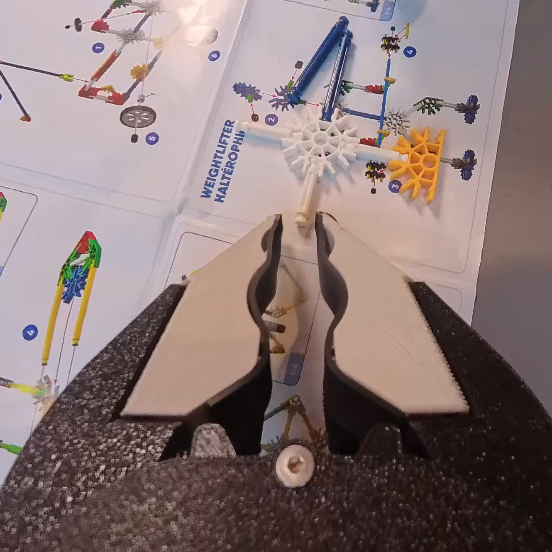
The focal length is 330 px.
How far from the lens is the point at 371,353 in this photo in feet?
0.248

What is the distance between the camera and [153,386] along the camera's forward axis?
72 mm

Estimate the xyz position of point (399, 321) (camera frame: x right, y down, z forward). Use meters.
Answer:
(0.032, 0.011, 0.082)

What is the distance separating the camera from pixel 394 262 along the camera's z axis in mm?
152

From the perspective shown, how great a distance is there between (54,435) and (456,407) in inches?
2.92

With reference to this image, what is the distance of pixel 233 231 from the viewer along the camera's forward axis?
163 mm

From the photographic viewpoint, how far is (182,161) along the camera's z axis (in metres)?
0.170

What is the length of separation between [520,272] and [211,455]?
153 mm

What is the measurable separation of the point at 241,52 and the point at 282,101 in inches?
1.48

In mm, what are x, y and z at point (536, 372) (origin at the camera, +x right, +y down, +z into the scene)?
(113, 41, 138)

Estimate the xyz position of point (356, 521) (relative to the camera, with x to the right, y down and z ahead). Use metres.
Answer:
(0.011, 0.034, 0.048)

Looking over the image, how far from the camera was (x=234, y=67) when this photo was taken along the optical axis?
0.574 feet

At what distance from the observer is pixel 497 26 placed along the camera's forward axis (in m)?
0.162

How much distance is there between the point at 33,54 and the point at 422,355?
244mm

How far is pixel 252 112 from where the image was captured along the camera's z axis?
6.72 inches

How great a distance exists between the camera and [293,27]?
0.175 meters
